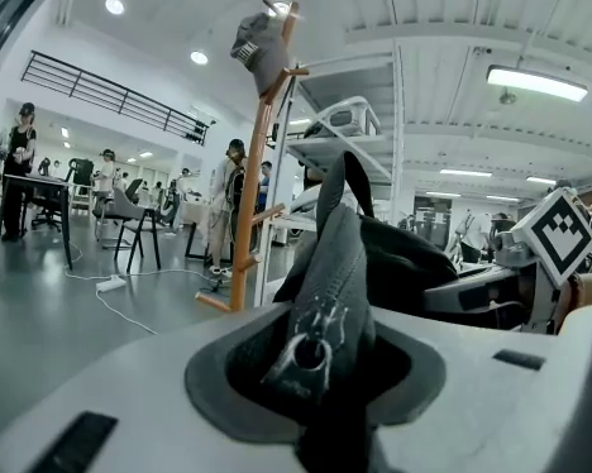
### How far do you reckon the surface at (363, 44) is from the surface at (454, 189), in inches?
Looks like 180.8 inches.

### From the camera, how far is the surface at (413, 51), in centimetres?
It's 115.8 centimetres away.

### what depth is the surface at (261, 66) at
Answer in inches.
The camera is 12.9 inches from the surface at (261, 66).

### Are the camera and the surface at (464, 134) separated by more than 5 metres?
no

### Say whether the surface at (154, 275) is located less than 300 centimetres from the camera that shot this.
yes

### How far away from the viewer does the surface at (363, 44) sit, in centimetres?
That's 117.0 centimetres.

